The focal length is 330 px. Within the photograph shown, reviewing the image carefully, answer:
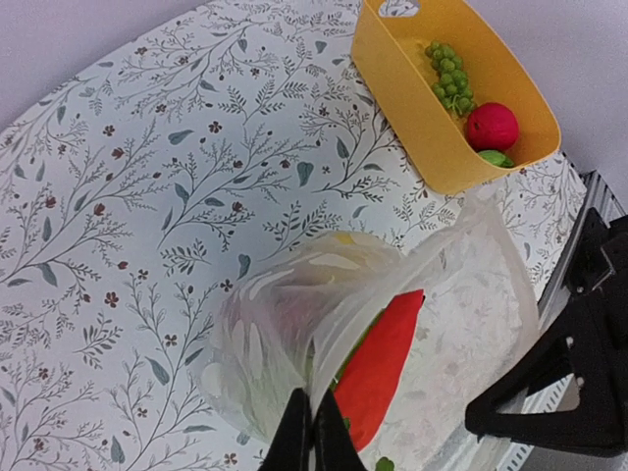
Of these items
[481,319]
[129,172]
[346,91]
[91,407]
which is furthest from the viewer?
[346,91]

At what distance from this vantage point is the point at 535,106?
0.38m

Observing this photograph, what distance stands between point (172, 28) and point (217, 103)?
0.18 m

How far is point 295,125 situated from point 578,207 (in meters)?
0.53

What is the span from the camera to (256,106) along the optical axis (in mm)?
408

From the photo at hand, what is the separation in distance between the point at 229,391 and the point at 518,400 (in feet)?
0.87

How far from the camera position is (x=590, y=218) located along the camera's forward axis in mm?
474

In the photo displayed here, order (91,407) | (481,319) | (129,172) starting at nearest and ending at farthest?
(91,407), (129,172), (481,319)

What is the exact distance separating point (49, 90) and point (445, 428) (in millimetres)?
714

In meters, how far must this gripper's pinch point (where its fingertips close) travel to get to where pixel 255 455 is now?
0.28

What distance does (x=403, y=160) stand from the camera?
42.5 centimetres

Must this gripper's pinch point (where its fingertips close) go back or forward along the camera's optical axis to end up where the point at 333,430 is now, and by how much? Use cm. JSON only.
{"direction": "back", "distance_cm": 2.4}

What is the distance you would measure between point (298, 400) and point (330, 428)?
0.047 ft

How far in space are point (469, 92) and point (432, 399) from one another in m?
0.43

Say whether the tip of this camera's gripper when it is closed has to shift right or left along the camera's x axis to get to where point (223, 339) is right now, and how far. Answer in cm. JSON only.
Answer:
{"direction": "left", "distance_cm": 9.0}

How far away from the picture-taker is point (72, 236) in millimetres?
318

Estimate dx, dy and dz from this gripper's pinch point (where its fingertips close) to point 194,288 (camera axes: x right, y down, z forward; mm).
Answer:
(-121, 8, 238)

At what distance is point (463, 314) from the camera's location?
37.5cm

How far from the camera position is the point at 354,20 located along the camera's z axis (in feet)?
1.64

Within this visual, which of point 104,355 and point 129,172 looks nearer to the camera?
point 104,355

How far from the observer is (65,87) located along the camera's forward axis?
1.202ft

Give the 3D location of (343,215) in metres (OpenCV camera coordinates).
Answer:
(0.038, -0.018, 0.386)

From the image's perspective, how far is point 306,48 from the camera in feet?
1.49

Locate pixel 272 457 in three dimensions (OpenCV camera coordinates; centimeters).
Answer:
(-0.8, 4.8, 6.0)

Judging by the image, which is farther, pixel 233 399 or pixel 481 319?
pixel 481 319

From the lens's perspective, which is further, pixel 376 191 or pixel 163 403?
pixel 376 191

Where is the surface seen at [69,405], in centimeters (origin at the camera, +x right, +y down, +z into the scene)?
(-26.4, 19.0, 26.4)
